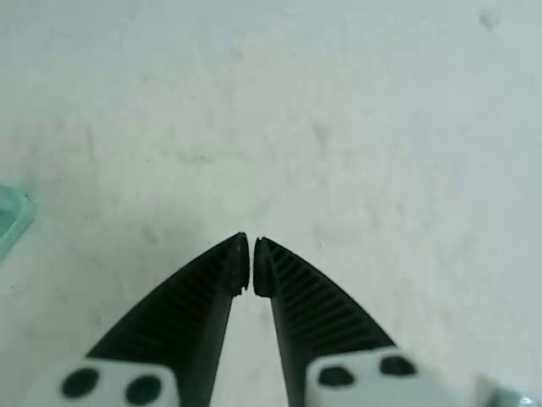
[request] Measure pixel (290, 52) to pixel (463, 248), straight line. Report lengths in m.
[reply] approximately 0.164 metres
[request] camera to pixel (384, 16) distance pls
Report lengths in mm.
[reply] approximately 270 millimetres
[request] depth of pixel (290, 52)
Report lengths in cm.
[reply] approximately 25.8 centimetres
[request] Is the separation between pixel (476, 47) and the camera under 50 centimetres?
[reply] yep
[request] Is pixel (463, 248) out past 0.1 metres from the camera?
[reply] yep
